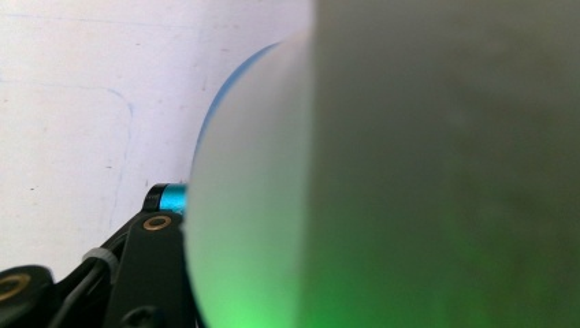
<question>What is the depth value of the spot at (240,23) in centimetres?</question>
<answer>29.7 cm.</answer>
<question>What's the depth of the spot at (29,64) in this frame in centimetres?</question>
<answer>29.1 cm.</answer>
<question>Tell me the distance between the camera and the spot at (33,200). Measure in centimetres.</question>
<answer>26.7 cm.</answer>
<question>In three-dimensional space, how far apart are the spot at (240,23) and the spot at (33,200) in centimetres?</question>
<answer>25.4 cm.</answer>
